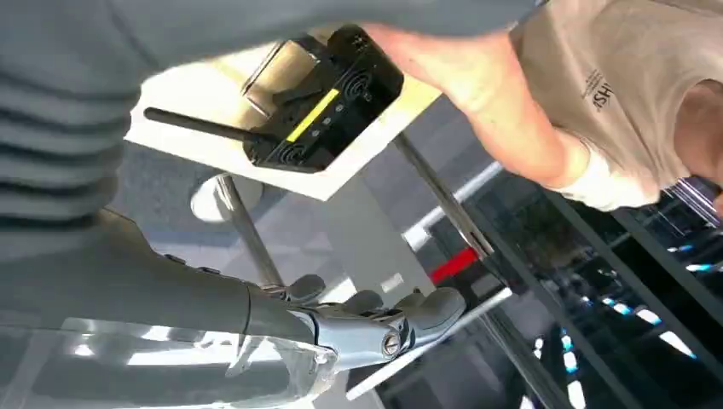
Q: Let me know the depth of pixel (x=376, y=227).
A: About 115.0 centimeters
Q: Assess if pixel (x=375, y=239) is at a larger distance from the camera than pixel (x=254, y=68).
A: Yes
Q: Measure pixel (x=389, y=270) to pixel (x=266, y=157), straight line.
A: About 74.2 centimeters
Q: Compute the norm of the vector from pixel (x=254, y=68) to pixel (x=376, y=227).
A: About 81.2 centimeters
